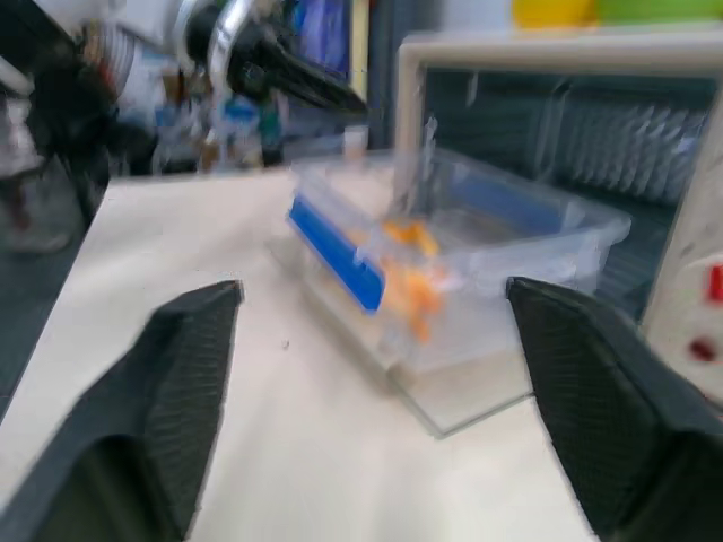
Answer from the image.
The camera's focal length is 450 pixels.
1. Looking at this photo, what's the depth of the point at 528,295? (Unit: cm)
Approximately 9 cm.
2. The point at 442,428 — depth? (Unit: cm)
Estimated at 24 cm.
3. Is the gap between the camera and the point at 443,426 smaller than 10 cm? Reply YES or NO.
NO.
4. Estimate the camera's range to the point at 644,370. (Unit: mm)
The camera is 61 mm from the point at 644,370.
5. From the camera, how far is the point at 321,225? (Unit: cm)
About 30 cm from the camera.
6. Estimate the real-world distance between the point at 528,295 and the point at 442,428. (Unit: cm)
My estimate is 17 cm.
